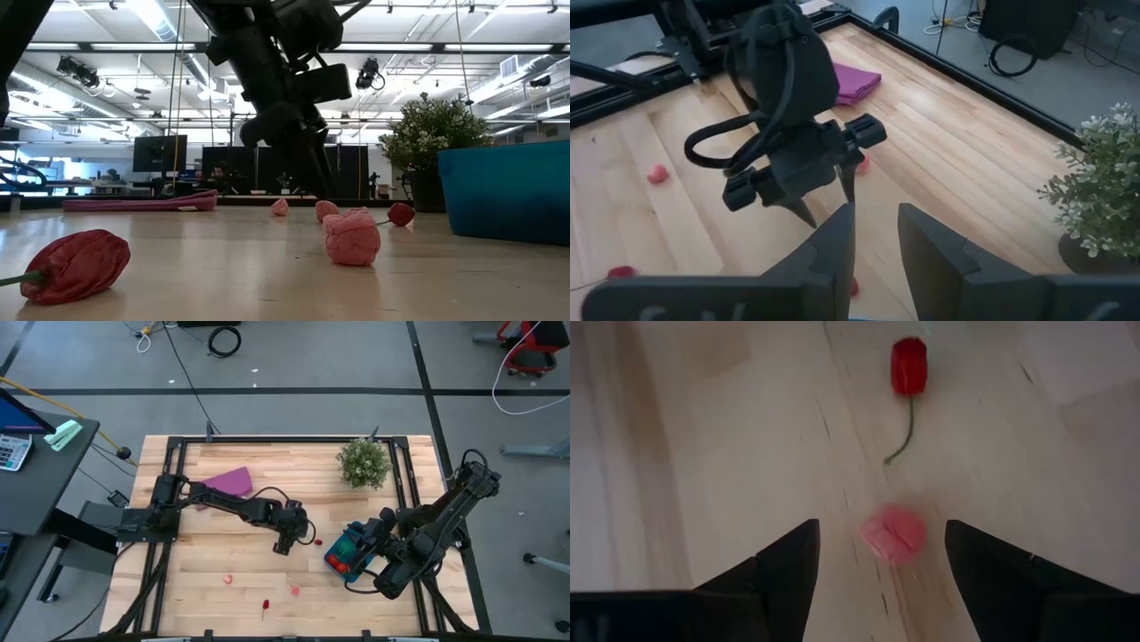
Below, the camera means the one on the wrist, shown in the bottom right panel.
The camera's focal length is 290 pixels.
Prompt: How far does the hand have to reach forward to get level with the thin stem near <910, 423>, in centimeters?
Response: 5.0 centimeters from the fingertips.

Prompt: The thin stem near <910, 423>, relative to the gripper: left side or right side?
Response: From what I can see, right.

